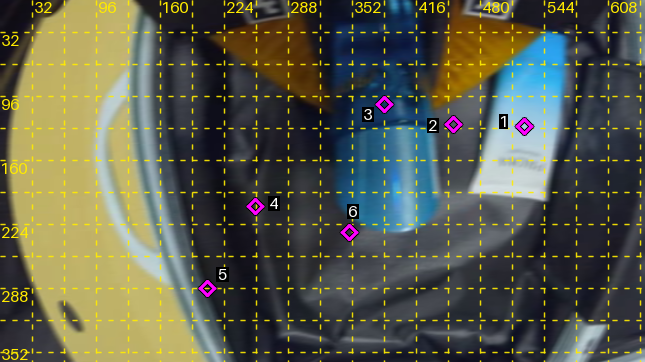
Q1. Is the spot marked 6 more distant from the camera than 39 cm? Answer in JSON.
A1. {"estimate": false}

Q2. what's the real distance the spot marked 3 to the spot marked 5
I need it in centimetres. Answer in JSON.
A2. {"estimate_cm": 13.4}

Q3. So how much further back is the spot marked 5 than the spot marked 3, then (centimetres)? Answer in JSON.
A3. {"estimate_cm": 5.5}

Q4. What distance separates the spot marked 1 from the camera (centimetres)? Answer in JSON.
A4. {"estimate_cm": 16.7}

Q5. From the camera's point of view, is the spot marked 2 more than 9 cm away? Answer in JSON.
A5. {"estimate": true}

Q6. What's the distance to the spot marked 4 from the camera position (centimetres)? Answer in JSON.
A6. {"estimate_cm": 20.1}

